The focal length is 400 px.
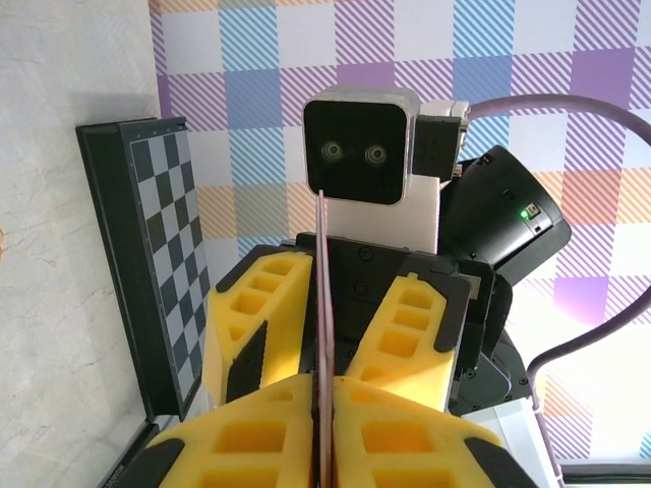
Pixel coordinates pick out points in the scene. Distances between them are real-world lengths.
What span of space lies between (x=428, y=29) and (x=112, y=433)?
0.67 meters

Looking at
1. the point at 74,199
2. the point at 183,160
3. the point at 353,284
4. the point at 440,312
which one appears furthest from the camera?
the point at 183,160

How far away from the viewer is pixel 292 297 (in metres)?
0.14

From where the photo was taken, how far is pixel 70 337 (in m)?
0.36

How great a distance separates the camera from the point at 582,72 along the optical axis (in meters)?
0.60

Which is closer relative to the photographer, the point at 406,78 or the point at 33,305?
the point at 33,305

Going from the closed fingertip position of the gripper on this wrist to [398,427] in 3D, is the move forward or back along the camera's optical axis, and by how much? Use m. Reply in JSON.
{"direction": "back", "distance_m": 0.024}

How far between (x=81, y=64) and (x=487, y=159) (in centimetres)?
38.5

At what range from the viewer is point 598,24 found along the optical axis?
0.58m

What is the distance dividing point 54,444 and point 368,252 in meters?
0.34

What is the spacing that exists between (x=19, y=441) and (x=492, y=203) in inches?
14.60

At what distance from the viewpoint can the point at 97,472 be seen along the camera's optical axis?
38.7 cm

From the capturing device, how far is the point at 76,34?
37.9cm

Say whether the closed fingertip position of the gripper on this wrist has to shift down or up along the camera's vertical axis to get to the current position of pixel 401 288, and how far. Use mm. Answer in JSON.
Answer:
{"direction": "up", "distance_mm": 20}

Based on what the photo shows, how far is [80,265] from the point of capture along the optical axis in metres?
0.37

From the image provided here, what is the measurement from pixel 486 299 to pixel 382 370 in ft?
0.27

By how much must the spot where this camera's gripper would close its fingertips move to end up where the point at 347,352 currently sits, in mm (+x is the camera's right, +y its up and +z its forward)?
(11, -12, 84)

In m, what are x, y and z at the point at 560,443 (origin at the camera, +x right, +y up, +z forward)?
(0.459, -0.378, 0.752)

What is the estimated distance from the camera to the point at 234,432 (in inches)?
2.71

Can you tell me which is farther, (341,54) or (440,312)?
(341,54)

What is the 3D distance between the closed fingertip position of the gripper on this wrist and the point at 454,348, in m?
0.04

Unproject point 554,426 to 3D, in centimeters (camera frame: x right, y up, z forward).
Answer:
(44.3, -34.2, 74.4)

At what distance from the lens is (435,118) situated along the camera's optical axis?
14.7 centimetres

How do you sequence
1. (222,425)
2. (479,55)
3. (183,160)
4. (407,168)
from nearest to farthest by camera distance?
1. (222,425)
2. (407,168)
3. (183,160)
4. (479,55)

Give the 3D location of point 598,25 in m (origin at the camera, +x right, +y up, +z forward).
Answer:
(0.410, 0.322, 0.581)

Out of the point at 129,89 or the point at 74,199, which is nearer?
the point at 74,199

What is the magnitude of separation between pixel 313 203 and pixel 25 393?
17.74 inches
